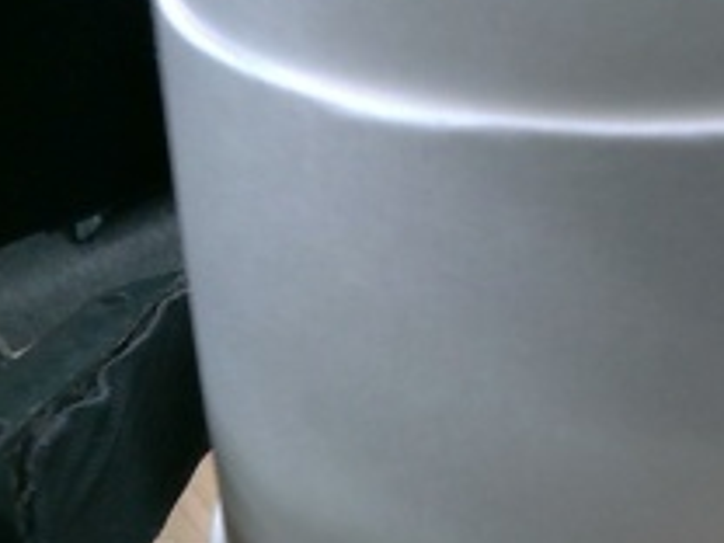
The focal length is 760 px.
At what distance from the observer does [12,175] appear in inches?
59.27

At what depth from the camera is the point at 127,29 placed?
57.12 inches

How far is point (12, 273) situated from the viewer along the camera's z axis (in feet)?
5.215

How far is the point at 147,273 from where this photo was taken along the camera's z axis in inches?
61.40

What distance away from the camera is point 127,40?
1463mm

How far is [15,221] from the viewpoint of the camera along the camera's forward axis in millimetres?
1564

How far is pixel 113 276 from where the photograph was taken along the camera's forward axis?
5.117ft

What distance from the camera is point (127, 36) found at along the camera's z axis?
145.7 centimetres
